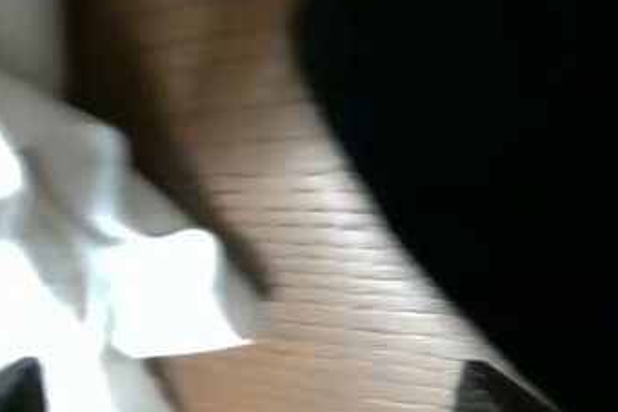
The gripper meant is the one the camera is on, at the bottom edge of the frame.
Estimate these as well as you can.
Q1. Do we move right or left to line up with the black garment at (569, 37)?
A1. Right.

